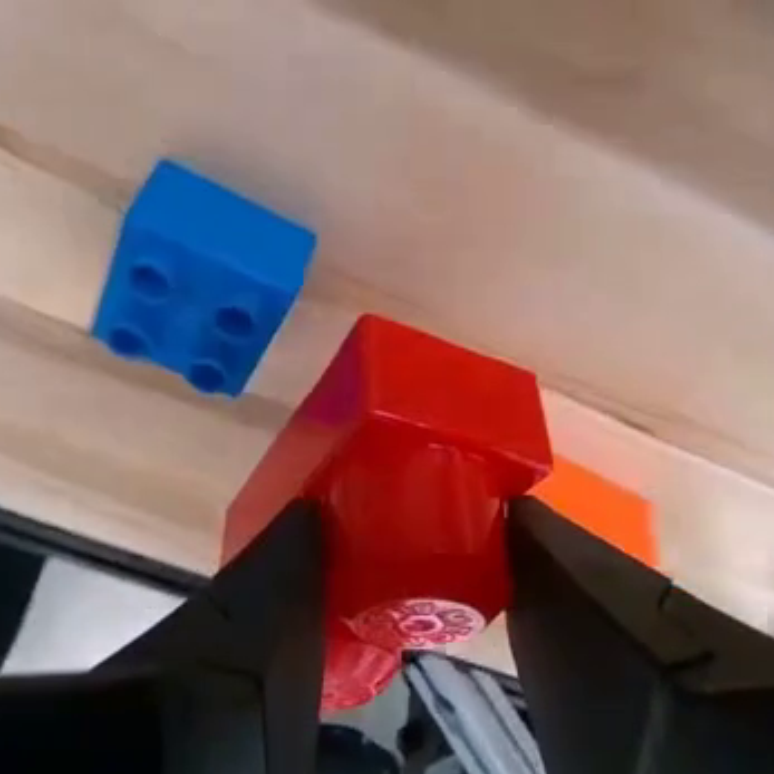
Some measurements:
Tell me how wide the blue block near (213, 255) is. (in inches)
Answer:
Maybe 1.2 in.
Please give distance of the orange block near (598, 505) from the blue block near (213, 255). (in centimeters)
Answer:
Around 10.7 cm, point to point.
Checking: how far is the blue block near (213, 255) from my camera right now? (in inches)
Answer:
Maybe 4.9 in.
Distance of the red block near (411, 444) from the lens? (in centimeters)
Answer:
The depth is 9.8 cm.
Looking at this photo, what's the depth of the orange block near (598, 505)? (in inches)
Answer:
Depth: 6.8 in.
